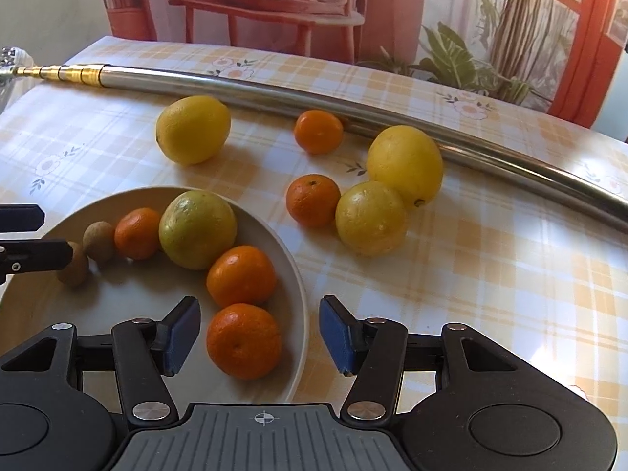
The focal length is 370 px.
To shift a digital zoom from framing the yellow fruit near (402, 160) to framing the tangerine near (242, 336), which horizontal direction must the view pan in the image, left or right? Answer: left
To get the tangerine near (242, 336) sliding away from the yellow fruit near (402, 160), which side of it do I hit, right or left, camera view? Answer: right
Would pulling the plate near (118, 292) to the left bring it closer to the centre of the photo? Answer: no
